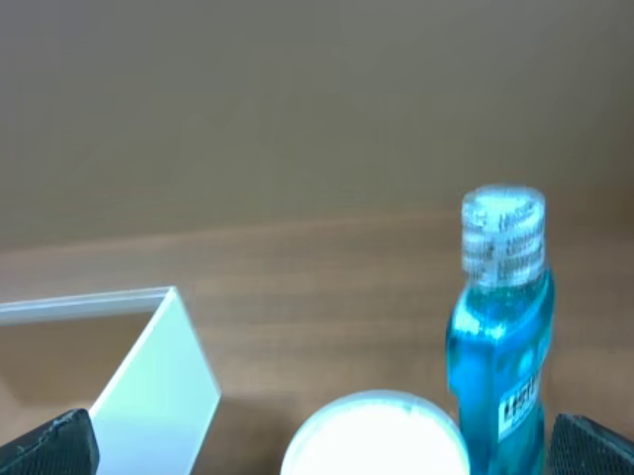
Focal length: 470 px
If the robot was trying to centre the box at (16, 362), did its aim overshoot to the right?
Yes.
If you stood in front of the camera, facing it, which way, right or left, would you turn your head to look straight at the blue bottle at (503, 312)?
Left.
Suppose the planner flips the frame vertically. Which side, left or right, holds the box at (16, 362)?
Left.
